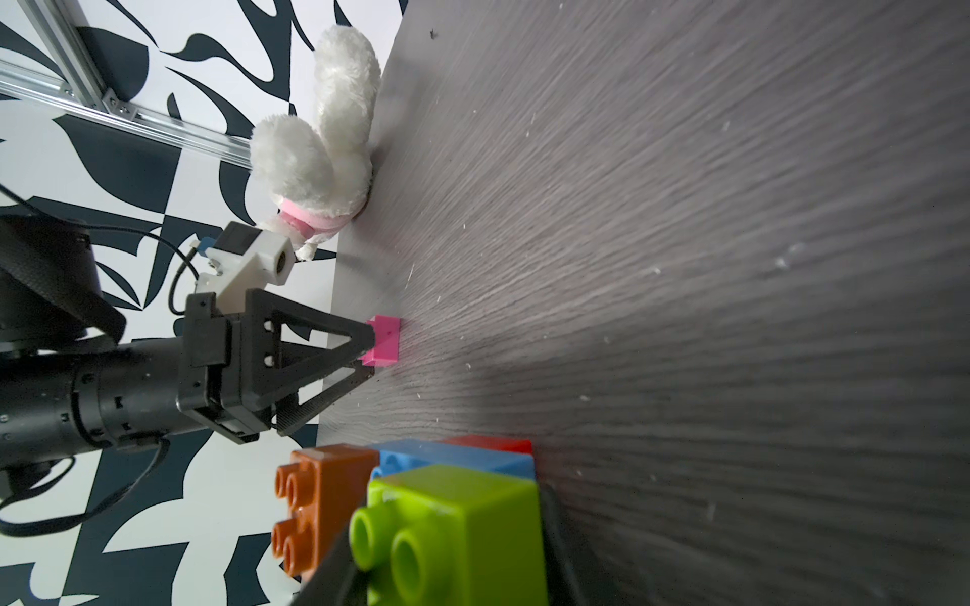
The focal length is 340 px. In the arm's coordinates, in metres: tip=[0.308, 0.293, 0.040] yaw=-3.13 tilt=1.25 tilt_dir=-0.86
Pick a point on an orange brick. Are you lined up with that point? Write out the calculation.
Orange brick: at (320, 503)
Going straight down, the gripper lands at: (544, 493)
Offset right in the picture ~ -0.016 m
Offset up in the picture ~ -0.001 m
Picture right, in the arm's axes = (cos(yaw), sin(yaw)) = (cos(-3.13), sin(-3.13)) = (-1.000, -0.012)
Picture up, in the arm's axes = (-sin(yaw), cos(yaw)) = (0.012, -1.000)
Move = offset right * picture right + offset up * picture up = -0.016 * (-1.000, -0.012) + (-0.001) * (0.012, -1.000) = (0.016, 0.001) m
Target = tip + move = (0.308, 0.293) + (0.016, 0.001) = (0.324, 0.294) m
Length of the move = sqrt(0.016**2 + 0.001**2) = 0.016 m
Lined up (within 0.02 m)? 0.016 < 0.02, so yes
